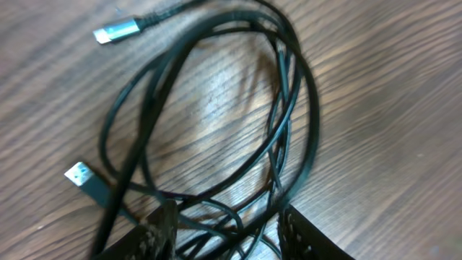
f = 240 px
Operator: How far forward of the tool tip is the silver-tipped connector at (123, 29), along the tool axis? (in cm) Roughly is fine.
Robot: 10
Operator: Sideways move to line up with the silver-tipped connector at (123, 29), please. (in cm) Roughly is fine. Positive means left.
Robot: +7
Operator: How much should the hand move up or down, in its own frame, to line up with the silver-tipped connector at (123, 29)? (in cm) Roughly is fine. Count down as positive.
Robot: -6
